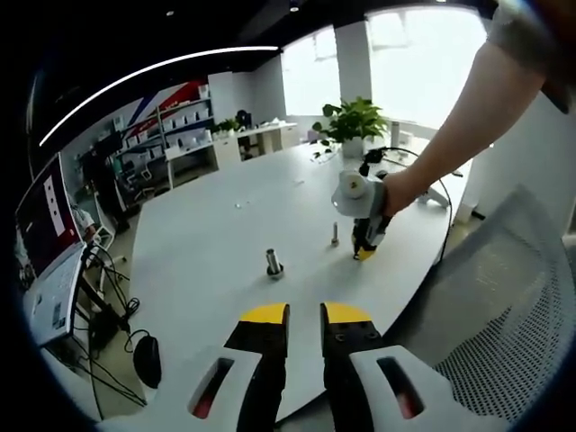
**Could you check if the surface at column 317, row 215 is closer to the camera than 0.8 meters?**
Yes

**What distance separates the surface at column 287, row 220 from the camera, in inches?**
21.7 inches

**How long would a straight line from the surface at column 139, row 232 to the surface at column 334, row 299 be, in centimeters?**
78.9 centimeters

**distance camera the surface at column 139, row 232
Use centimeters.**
58.3 centimeters

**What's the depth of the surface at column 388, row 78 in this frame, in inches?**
73.3 inches

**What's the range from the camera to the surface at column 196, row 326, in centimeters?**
28.2 centimeters

